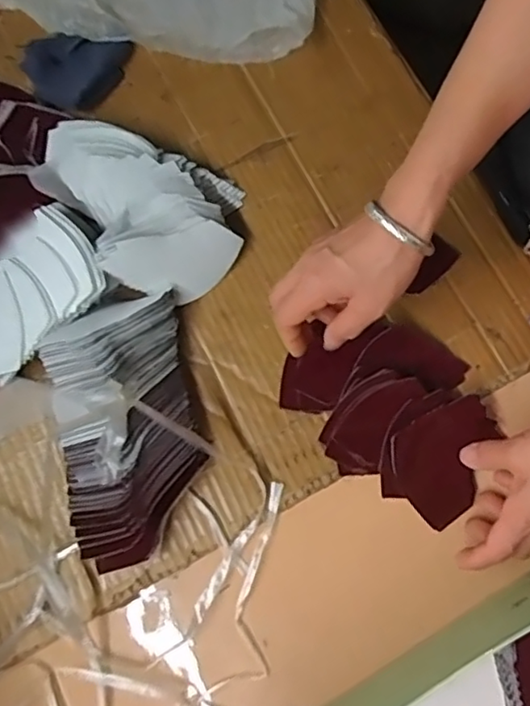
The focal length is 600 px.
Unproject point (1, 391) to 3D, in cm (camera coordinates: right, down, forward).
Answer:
(-20.7, 2.7, 53.1)

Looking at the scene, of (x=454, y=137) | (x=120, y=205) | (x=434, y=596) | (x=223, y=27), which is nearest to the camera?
(x=454, y=137)

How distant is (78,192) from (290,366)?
227 millimetres

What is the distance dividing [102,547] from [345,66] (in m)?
0.458

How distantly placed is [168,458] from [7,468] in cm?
13.8

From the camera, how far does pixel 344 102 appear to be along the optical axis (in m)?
0.533

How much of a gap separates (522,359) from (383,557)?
193mm

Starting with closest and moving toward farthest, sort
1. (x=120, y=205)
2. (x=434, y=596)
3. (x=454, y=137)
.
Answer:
(x=454, y=137) < (x=434, y=596) < (x=120, y=205)

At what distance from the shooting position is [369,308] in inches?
15.67

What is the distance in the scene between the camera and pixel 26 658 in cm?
49.7

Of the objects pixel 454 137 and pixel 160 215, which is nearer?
pixel 454 137

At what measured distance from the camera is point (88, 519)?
1.496ft

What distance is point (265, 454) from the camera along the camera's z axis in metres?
0.488

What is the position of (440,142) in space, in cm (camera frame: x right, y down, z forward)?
(11.5, -13.7, 36.2)

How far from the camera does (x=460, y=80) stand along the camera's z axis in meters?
0.357

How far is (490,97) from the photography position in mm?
352

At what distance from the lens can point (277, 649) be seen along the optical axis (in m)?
0.468

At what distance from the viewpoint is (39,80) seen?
1.876 ft

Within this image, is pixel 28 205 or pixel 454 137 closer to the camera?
pixel 454 137

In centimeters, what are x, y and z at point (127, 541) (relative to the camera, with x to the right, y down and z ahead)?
(-9.1, 13.0, 45.4)

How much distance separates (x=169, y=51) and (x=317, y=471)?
16.13 inches

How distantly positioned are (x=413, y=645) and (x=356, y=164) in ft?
1.300

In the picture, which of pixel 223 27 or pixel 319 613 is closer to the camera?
pixel 319 613
